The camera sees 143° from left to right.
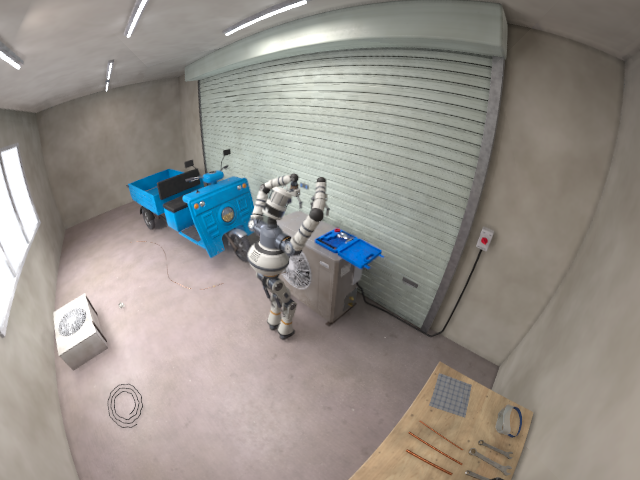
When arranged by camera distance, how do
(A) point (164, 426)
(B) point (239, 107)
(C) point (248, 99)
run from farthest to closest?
(B) point (239, 107), (C) point (248, 99), (A) point (164, 426)

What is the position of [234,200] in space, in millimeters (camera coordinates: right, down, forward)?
(-1099, -508, 3136)

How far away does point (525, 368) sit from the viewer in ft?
4.079

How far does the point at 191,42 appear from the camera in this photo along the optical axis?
6.635 feet

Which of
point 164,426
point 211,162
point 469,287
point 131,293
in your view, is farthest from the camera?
point 211,162

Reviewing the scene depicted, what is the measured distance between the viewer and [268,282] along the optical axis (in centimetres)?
190.7

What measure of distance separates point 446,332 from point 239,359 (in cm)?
202.9

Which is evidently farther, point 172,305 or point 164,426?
point 172,305

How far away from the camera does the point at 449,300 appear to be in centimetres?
213.6

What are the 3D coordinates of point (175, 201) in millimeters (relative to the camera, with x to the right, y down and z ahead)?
(-2129, -567, 3327)

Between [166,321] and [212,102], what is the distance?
3.514 m

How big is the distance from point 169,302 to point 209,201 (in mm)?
1285

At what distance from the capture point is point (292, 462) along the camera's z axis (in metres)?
1.308

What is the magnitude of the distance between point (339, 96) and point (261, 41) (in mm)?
1089

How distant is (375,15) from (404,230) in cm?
176.1

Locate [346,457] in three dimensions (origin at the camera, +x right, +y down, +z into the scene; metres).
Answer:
(0.189, 1.548, 1.351)

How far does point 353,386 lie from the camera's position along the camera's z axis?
6.169 feet

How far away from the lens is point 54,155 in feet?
10.216

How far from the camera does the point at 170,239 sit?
12.100ft

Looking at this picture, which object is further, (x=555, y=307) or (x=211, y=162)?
(x=211, y=162)

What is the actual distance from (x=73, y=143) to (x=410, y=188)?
644.2 centimetres

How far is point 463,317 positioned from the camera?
2.075 meters

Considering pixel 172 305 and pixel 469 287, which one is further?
pixel 172 305
